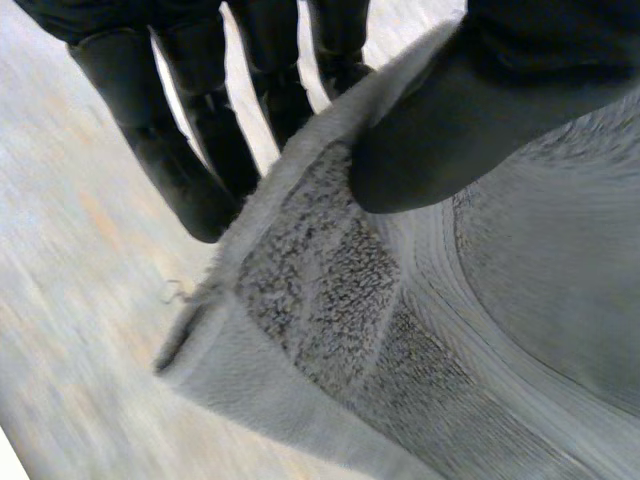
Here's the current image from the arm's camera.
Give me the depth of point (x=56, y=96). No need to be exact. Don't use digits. Fifty-three centimetres
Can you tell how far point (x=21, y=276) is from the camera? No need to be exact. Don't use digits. Forty-nine centimetres
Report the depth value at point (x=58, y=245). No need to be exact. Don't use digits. Fifty centimetres
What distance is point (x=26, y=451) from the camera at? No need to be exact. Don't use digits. Forty-six centimetres
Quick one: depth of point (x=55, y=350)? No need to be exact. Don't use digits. Forty-eight centimetres
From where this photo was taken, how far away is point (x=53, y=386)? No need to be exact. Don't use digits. Forty-seven centimetres
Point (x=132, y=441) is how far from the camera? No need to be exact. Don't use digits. Forty-eight centimetres
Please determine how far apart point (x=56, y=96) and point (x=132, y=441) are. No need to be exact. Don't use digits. Forty-seven centimetres
